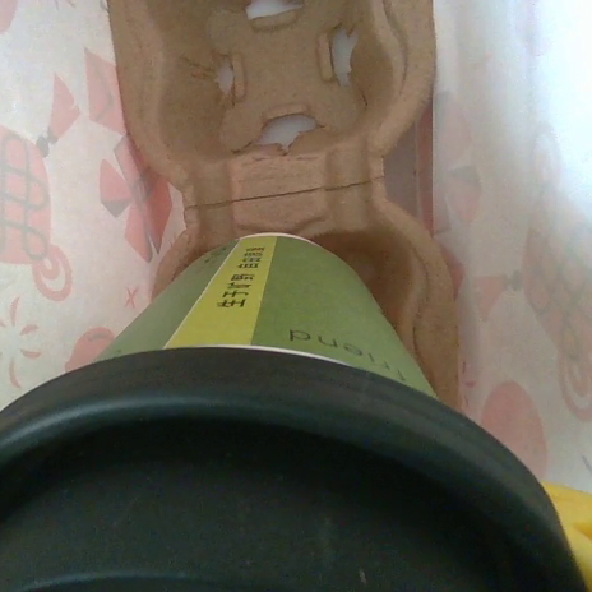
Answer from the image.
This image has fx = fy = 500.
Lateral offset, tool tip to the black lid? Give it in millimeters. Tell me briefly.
Estimate: 6 mm left.
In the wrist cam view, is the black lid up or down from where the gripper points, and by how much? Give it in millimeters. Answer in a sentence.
Offset is 27 mm up.
